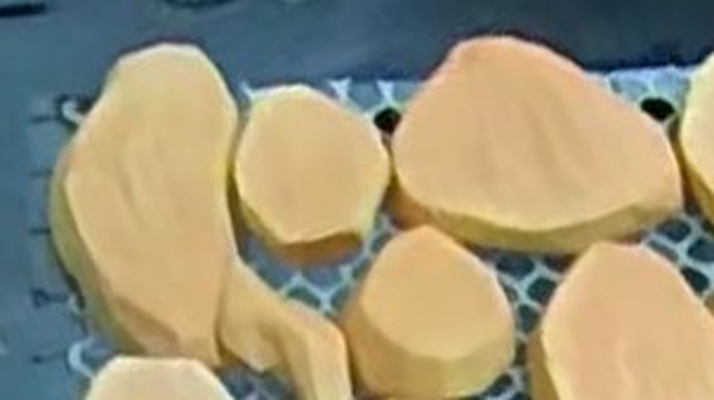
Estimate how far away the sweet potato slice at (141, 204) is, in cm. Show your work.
Opposite edges: (160, 44), (157, 357)
Actual size ≈ 12.1 cm
Apparent size = sqrt((160 - 157)^2 + (357 - 44)^2) = 313 px
Focal length ≈ 1860 px
Depth = focal length * actual size / apparent size = 1860 * 12.1 / 313 = 71.9 cm
